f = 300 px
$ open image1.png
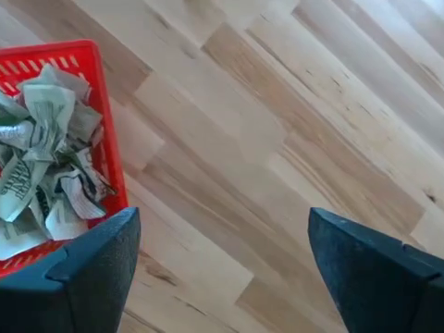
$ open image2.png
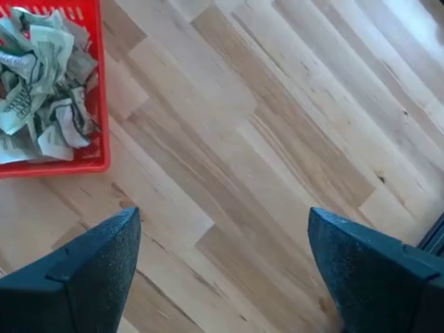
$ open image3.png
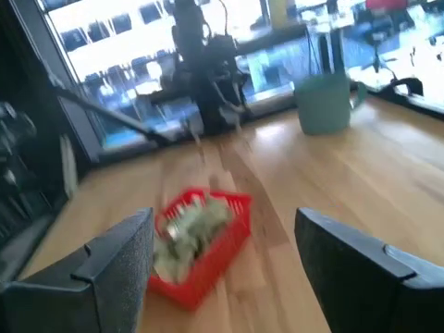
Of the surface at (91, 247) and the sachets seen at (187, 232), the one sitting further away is the sachets seen at (187, 232).
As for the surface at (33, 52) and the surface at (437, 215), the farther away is the surface at (33, 52).
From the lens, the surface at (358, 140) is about 55.2 cm away.
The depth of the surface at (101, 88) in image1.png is 20.8 cm.
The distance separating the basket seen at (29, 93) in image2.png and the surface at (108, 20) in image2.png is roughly 11.7 cm.
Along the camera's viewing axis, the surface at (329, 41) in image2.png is 37.2 cm out.
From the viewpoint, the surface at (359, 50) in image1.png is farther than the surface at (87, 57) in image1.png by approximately 11.3 cm.
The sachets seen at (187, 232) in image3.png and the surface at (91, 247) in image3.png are 28.4 cm apart.
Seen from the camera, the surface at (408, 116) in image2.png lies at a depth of 39.4 cm.
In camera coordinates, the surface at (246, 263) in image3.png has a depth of 36.2 cm.
